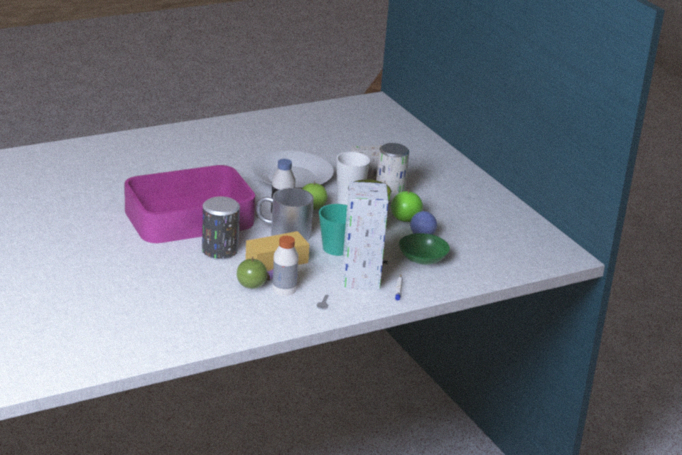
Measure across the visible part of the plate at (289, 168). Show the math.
Actual size ≈ 18.5 cm
Opposite edges: (252, 163), (333, 174)
Size in the image = √((333 − 252)² + (174 − 163)²) = 82 px
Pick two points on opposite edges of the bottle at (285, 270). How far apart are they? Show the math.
Actual size ≈ 12.0 cm
Opposite edges: (284, 295), (287, 235)
Size in the image = √((287 − 284)² + (295 − 235)²) = 60 px
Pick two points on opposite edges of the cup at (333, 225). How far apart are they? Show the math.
Actual size ≈ 10.8 cm
Opposite edges: (333, 204), (333, 254)
Size in the image = 254 − 204 = 50 px
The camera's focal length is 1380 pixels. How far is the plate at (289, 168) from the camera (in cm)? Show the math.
Distance from the camera = focal length × actual size ÷ size in the image = 1380 × 18.5 ÷ 82 = 311.3 cm
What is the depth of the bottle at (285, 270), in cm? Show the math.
Distance from the camera = focal length × actual size ÷ size in the image = 1380 × 12.0 ÷ 60 = 276.0 cm
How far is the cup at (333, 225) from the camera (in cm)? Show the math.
Distance from the camera = focal length × actual size ÷ size in the image = 1380 × 10.8 ÷ 50 = 298.1 cm
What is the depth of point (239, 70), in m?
5.346
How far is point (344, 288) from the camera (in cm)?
272.4
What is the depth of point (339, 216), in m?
2.863
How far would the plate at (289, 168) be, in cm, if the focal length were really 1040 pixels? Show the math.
Distance from the camera = focal length × actual size ÷ size in the image = 1040 × 18.5 ÷ 82 = 234.6 cm
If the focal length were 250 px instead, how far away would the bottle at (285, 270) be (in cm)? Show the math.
Distance from the camera = focal length × actual size ÷ size in the image = 250 × 12.0 ÷ 60 = 50.0 cm
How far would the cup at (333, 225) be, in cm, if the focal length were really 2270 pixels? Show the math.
Distance from the camera = focal length × actual size ÷ size in the image = 2270 × 10.8 ÷ 50 = 490.3 cm
